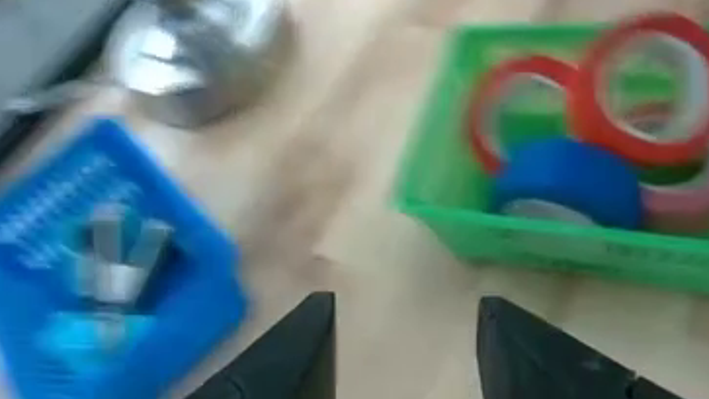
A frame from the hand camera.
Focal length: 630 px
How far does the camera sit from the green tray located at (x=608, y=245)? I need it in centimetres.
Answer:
The green tray located at (x=608, y=245) sits 24.3 centimetres from the camera.
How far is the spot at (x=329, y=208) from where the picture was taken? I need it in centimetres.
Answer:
The spot at (x=329, y=208) appears at a camera distance of 34.9 centimetres.
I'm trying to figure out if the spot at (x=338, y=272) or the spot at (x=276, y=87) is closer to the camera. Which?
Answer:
Comparing how far the spot at (x=338, y=272) and the spot at (x=276, y=87) are from the camera, the nearer is the spot at (x=338, y=272).
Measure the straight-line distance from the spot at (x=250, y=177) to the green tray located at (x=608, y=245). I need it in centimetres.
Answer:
A string stretched from the spot at (x=250, y=177) to the green tray located at (x=608, y=245) would measure 21.3 centimetres.
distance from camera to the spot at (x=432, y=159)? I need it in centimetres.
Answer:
The spot at (x=432, y=159) appears at a camera distance of 29.3 centimetres.
